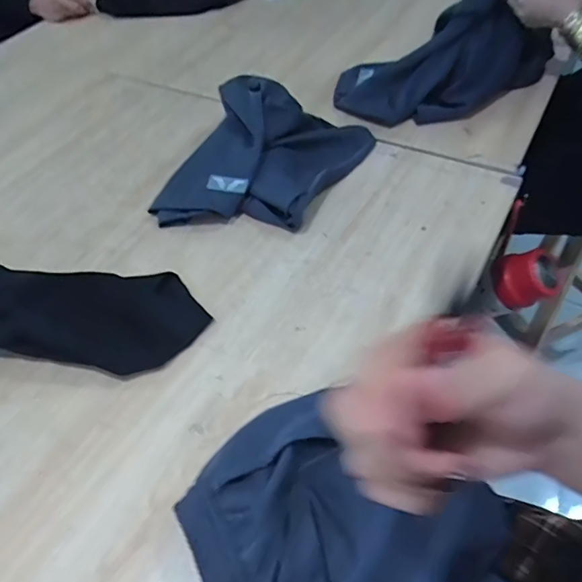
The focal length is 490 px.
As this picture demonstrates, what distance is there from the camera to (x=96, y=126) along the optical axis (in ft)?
2.99

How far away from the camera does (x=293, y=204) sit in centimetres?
66.8

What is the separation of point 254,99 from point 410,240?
1.103 feet

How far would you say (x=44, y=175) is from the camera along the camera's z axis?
2.765 feet

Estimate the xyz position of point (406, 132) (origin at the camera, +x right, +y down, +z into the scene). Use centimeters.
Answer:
(19.5, -26.9, 83.1)

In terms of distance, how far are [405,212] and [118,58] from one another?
773 millimetres

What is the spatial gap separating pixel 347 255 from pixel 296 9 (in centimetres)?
88.9

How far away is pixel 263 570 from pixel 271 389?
0.598ft

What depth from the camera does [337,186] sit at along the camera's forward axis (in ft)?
2.37

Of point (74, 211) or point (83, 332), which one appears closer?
point (83, 332)

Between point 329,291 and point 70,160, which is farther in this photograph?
point 70,160

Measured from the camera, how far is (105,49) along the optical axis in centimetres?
111.8

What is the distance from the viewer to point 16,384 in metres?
0.57

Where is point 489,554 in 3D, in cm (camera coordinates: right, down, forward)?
(16.5, 21.8, 40.8)

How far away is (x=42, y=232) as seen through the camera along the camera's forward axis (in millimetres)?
766

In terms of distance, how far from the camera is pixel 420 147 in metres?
0.81

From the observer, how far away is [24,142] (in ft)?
2.95

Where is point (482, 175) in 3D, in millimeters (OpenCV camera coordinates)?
(295, -178, 756)

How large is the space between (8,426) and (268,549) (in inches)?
12.57

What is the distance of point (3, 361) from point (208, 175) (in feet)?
1.22

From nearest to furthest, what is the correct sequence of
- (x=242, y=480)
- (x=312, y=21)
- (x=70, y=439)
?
(x=242, y=480) < (x=70, y=439) < (x=312, y=21)

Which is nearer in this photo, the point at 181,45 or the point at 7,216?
the point at 7,216

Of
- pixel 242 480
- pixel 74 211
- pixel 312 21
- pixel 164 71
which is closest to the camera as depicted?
pixel 242 480
